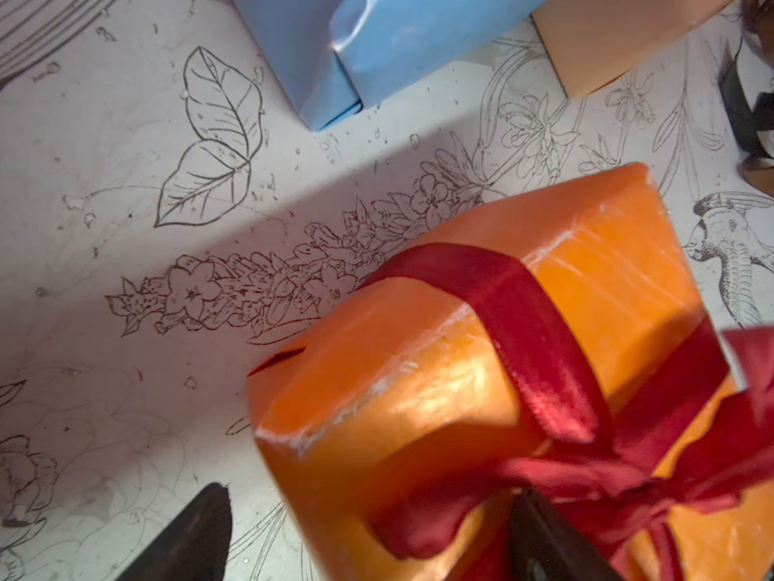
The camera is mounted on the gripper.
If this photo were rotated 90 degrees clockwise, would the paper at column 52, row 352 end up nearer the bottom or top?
top
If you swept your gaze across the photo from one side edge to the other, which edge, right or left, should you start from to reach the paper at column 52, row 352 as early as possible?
left
